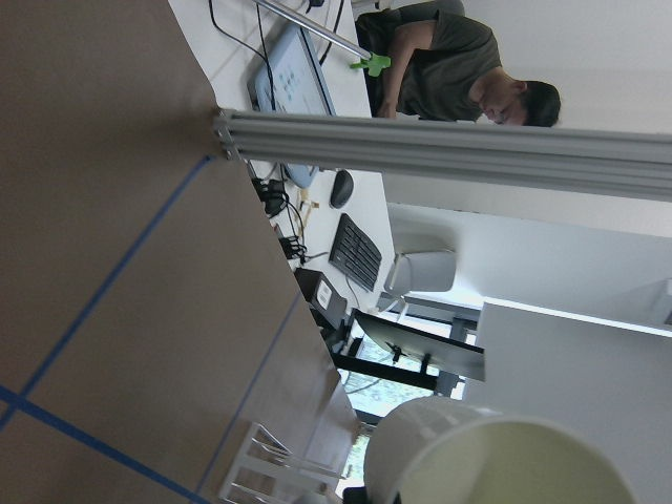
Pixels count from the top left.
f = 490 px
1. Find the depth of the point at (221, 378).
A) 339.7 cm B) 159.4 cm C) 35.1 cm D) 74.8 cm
D
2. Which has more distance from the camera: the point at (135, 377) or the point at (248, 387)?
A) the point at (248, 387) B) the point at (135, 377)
A
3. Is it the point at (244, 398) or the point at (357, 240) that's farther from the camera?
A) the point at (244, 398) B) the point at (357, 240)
B
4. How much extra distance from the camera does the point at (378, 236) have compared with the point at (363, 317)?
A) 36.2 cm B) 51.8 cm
B
